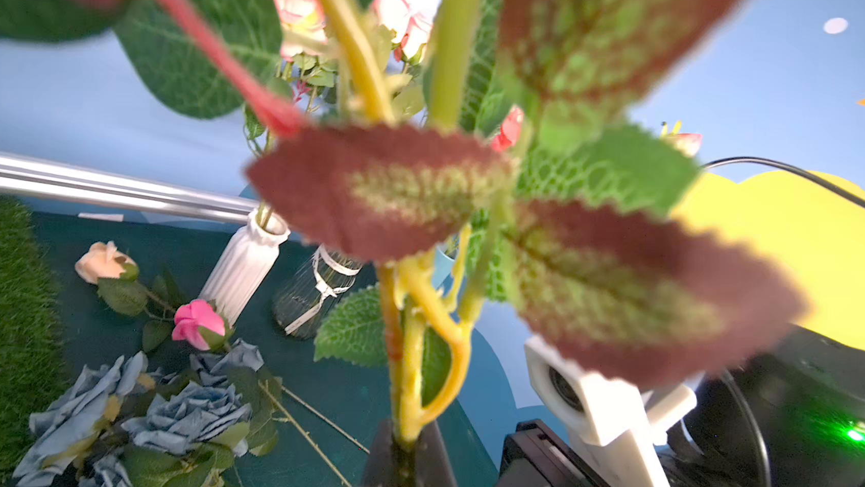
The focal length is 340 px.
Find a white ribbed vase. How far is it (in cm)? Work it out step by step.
Position in the image: (251, 251)
Edge pixels: (224, 250), (264, 276)
Size in pixels = √((264 − 224)² + (276 − 250)²) = 48 px
Actual size ≈ 5.4 cm
Distance = focal length × actual size / size in pixels = 340 × 5.4 / 48 = 38.3 cm
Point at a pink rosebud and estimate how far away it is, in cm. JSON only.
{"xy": [197, 315], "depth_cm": 36.5}
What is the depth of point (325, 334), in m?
0.110
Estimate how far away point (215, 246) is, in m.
0.535
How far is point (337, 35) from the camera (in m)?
0.053
